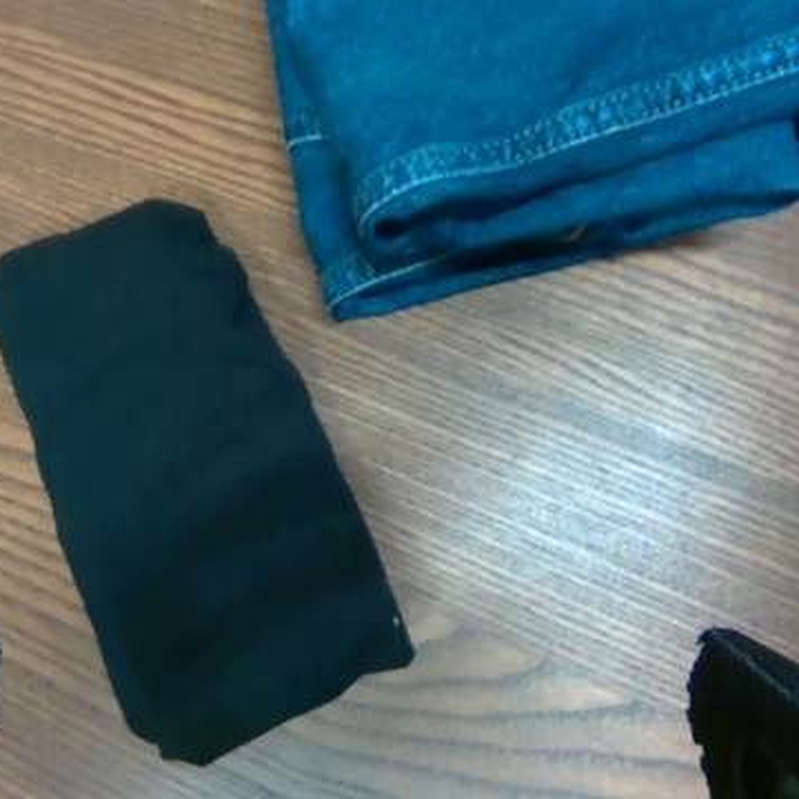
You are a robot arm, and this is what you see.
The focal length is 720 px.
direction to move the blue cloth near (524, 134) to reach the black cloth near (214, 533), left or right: left
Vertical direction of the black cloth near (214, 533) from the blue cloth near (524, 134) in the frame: down
